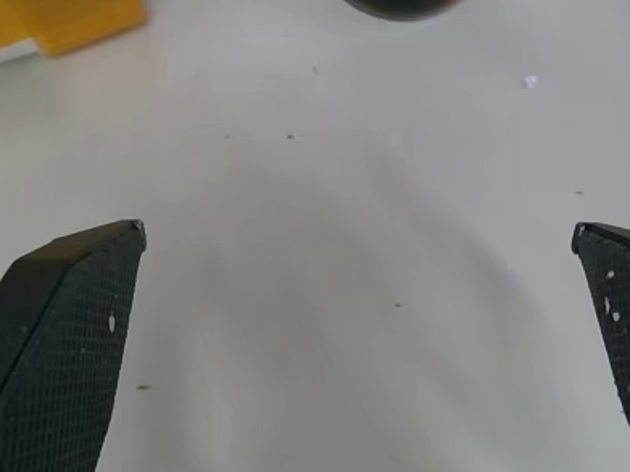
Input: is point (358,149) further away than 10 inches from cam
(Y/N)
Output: N.
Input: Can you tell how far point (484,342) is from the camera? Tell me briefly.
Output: Close to 6.8 inches.
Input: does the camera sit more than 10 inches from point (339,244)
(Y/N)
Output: N.
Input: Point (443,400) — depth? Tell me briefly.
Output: Depth: 6.6 inches.
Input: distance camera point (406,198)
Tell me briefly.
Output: Roughly 7.5 inches.
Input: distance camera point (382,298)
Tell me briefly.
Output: 7.0 inches or so.
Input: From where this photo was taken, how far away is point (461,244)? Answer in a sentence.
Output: The camera is 7.3 inches from point (461,244).
